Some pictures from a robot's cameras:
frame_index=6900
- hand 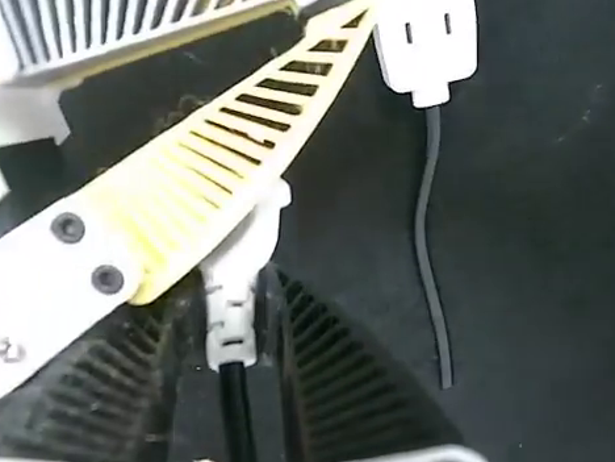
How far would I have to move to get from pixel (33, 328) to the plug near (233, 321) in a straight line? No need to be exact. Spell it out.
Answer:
four centimetres
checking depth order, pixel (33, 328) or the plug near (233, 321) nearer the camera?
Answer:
pixel (33, 328)
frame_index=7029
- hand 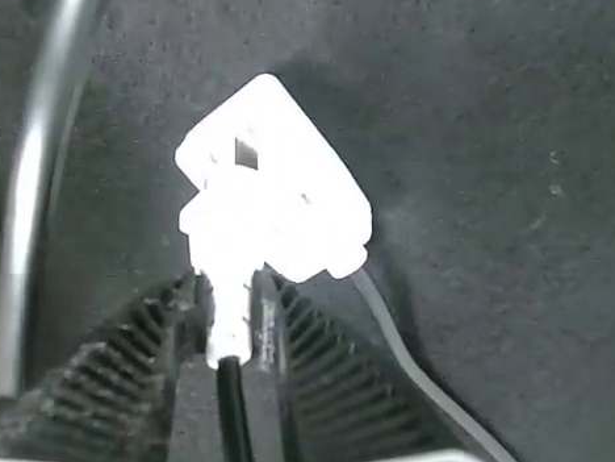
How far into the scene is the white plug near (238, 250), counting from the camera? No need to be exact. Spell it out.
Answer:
thirteen centimetres
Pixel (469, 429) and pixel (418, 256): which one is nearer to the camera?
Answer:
pixel (418, 256)
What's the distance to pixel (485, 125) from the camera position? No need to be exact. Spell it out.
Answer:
sixteen centimetres
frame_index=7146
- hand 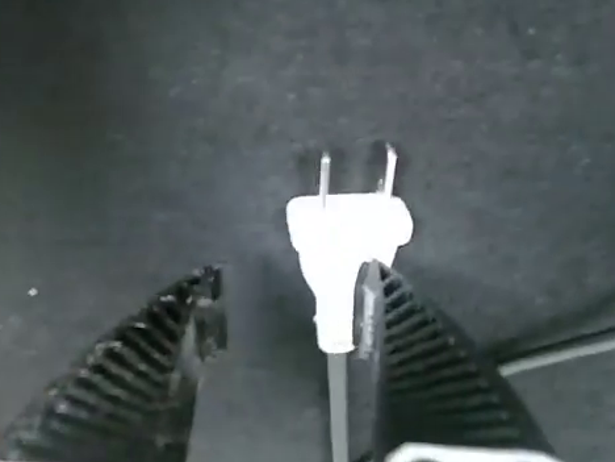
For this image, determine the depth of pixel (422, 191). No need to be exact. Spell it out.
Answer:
twelve centimetres
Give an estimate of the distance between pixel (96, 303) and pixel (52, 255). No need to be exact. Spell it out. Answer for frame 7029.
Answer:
two centimetres
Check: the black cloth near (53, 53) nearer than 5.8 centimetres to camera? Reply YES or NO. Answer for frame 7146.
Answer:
NO
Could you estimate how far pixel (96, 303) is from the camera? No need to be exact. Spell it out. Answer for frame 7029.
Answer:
nineteen centimetres
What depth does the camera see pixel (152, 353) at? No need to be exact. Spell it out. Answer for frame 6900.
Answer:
eleven centimetres
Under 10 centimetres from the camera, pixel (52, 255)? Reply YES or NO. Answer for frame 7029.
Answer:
NO
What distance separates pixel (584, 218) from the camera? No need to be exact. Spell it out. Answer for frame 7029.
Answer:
seventeen centimetres
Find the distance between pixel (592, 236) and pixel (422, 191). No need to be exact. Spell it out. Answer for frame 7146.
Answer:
four centimetres
